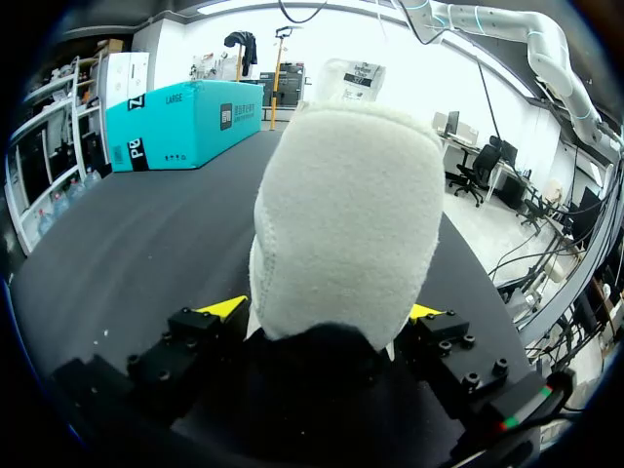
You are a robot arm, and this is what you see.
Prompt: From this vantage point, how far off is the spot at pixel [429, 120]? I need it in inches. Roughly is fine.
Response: 105

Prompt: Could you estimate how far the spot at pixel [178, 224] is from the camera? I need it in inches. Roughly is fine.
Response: 7

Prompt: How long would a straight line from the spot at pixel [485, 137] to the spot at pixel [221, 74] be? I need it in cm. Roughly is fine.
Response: 463

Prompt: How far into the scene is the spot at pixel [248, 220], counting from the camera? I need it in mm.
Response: 201

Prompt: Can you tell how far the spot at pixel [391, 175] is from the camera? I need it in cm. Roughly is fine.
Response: 4

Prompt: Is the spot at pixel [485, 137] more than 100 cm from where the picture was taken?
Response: yes

